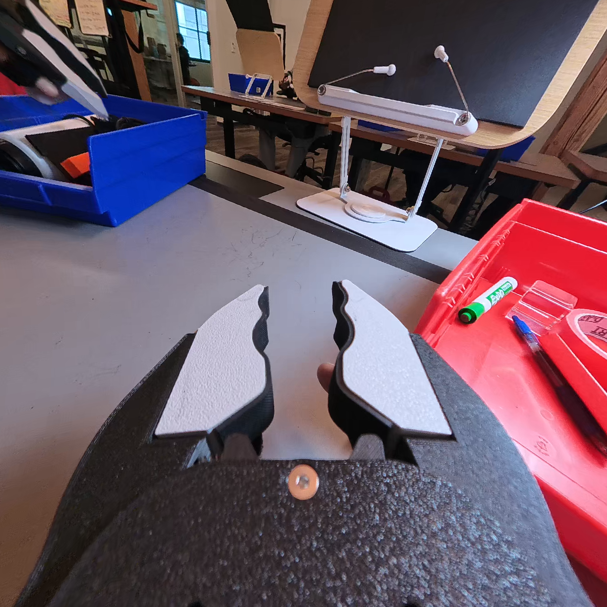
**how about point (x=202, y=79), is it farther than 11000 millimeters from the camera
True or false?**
False.

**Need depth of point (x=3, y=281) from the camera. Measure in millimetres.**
234 millimeters.

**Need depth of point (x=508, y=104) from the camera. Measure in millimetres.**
274 millimeters.

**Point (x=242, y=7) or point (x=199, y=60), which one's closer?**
Point (x=242, y=7).

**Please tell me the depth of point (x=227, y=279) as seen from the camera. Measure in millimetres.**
277 millimeters.

